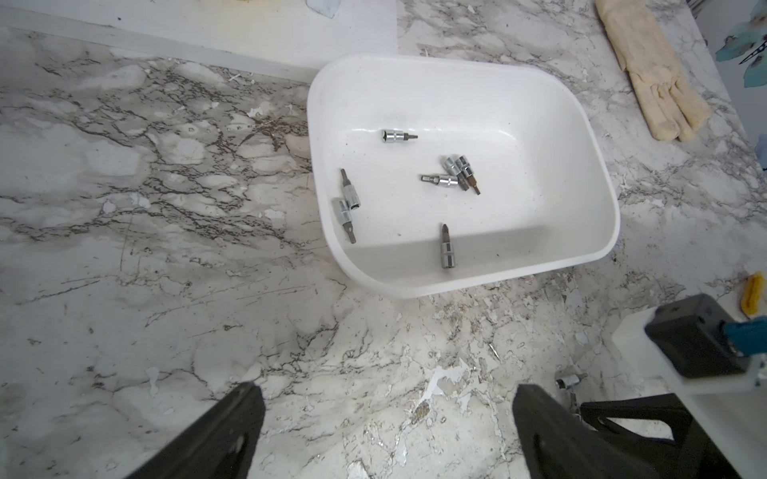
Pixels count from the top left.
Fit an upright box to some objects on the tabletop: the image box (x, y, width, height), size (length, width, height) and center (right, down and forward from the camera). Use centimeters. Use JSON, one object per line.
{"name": "white plastic tub", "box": [308, 55, 311, 242], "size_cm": [24.2, 16.3, 6.4], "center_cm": [6.5, -4.7, 22.8]}

